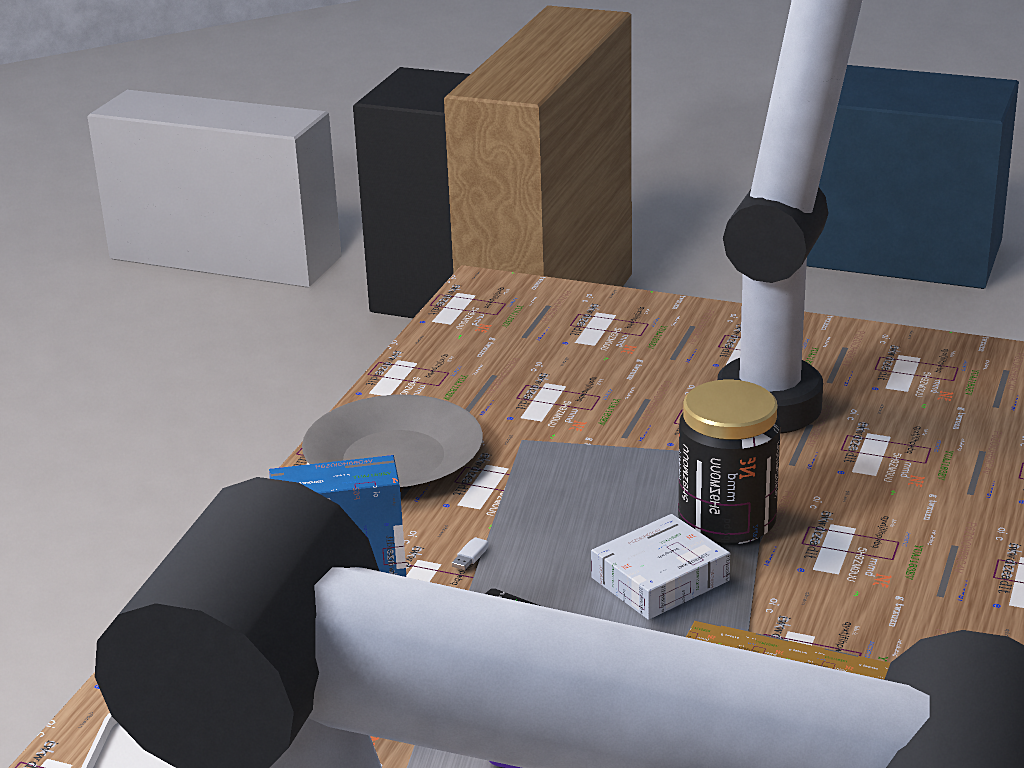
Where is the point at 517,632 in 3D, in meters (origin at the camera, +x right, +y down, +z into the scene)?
(0.002, 0.103, 0.758)

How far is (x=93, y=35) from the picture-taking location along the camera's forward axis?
4629mm

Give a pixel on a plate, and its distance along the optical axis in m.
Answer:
[400,431], 1.666 m

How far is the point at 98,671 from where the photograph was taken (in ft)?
2.451

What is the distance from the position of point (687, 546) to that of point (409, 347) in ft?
1.545

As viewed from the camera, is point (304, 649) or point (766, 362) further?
point (766, 362)

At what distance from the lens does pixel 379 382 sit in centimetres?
175.5

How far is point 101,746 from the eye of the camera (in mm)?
1298

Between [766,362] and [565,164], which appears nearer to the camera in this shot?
[766,362]

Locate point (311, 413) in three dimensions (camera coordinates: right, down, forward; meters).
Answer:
(-0.328, 0.048, 2.999)

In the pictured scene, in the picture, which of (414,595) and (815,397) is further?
(815,397)

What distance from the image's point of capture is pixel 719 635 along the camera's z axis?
4.475 feet

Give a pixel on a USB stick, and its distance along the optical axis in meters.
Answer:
[470,553], 1.482 meters

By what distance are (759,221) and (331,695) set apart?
2.939 feet

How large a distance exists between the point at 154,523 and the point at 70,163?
4.865 feet

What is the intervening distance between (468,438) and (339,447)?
0.382 ft

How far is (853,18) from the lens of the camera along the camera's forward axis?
1472mm

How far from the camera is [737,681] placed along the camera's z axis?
0.762 m

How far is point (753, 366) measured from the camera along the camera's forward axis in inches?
64.59
